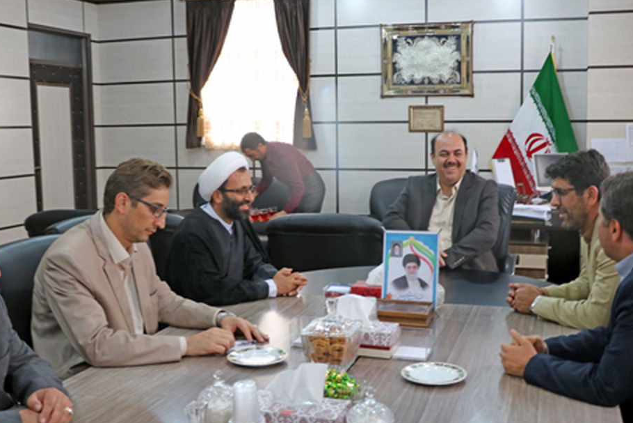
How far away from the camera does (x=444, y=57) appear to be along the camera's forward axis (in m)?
6.59

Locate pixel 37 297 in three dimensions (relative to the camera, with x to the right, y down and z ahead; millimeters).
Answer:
(-1004, 309, 2511)

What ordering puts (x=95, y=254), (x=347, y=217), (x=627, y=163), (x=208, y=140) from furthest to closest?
(x=208, y=140) → (x=627, y=163) → (x=347, y=217) → (x=95, y=254)

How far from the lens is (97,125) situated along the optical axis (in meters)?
7.78

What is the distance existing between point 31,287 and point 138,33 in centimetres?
545

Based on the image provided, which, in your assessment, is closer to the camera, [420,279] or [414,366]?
[414,366]

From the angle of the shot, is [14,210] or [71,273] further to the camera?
[14,210]

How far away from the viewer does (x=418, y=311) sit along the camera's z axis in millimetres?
2513

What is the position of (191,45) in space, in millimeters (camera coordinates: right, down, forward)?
(-1310, -1739, 7291)

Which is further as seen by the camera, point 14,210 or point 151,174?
point 14,210

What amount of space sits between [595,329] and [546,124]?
4.49 metres

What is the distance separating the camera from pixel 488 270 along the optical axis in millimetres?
3925

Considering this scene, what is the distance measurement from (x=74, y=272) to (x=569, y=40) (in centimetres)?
537

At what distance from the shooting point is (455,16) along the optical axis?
6531 millimetres

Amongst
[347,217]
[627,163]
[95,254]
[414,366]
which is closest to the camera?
[414,366]

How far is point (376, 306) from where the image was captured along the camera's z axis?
8.21ft

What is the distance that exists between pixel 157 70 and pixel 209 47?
70cm

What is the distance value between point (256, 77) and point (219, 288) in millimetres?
4514

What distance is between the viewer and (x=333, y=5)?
22.5 ft

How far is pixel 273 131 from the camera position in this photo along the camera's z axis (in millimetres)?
7161

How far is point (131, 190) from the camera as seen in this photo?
251cm

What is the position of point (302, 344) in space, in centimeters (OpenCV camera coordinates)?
(-4, 41, 211)

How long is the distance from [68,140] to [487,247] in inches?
207
